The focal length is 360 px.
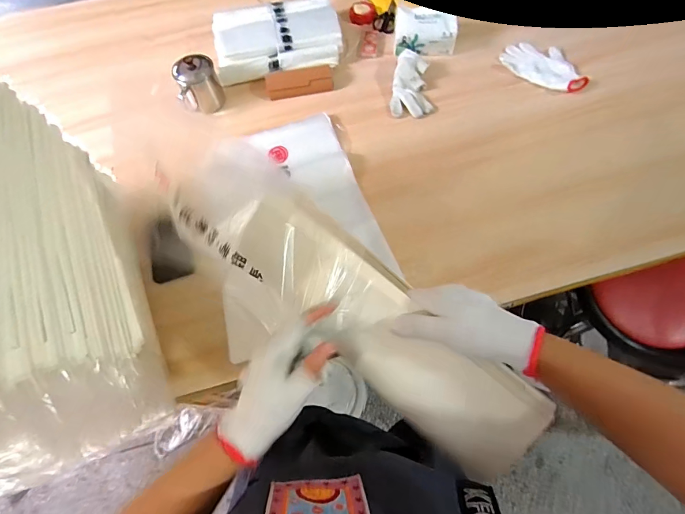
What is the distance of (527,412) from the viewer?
0.351 metres

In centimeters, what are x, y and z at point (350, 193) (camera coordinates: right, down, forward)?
(1.5, -12.5, 70.6)

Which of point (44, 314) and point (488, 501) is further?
point (44, 314)

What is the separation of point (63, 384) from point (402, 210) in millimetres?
577

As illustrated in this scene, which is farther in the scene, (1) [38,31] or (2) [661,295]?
(1) [38,31]

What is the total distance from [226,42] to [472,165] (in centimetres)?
62.1

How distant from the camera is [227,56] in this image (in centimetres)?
82.9

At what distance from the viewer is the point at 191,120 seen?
2.813 feet

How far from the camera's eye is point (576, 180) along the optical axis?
719mm

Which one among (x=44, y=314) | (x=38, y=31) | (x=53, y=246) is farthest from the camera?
(x=38, y=31)

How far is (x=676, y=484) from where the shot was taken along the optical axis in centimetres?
29.3

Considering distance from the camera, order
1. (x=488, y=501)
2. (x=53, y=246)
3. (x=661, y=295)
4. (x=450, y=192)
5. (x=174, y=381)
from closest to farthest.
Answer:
1. (x=488, y=501)
2. (x=53, y=246)
3. (x=174, y=381)
4. (x=450, y=192)
5. (x=661, y=295)

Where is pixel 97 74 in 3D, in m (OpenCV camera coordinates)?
(-0.616, -0.459, 0.908)

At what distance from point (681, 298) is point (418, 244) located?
0.608 m

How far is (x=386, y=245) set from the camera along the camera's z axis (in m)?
0.654

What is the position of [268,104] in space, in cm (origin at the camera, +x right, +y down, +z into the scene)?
(-17.2, -35.4, 83.9)

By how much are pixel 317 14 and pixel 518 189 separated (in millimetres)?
620

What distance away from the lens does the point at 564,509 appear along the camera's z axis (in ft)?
3.867

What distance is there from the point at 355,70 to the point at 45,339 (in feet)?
2.626

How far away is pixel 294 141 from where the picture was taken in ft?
2.557

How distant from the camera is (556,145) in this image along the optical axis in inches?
30.28

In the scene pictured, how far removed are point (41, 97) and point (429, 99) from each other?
2.969 ft

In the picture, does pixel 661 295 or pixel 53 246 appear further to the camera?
pixel 661 295
